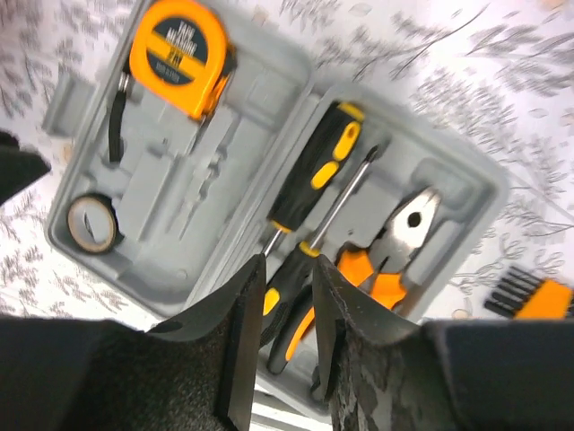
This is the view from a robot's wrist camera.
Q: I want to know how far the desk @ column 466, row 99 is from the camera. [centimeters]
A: approx. 21.0 centimeters
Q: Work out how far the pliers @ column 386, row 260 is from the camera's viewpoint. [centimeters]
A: approx. 21.4 centimeters
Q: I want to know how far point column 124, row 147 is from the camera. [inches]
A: approx. 9.4 inches
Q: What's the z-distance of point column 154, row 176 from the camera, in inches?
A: approx. 9.4 inches
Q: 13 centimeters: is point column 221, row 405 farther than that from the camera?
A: nope
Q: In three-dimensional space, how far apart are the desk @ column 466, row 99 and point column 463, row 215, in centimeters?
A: approx. 7.0 centimeters
